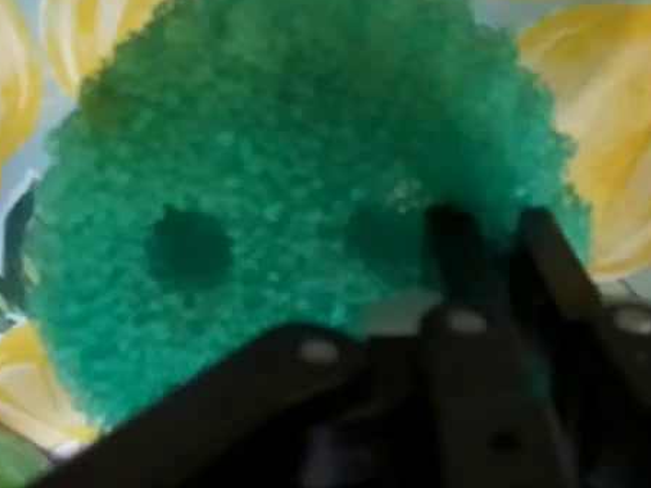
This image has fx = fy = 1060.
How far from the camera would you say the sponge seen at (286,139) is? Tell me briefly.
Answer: The sponge seen at (286,139) lies at roughly 16.8cm from the camera.
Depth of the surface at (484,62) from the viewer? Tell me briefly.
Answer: From the lens, the surface at (484,62) is about 17.1cm away.
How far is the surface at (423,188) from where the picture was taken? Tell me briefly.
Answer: The range from the camera to the surface at (423,188) is 16.8cm.
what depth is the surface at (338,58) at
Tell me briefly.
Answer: Seen from the camera, the surface at (338,58) lies at a depth of 16.6cm.
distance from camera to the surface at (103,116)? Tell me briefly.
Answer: Seen from the camera, the surface at (103,116) lies at a depth of 17.5cm.
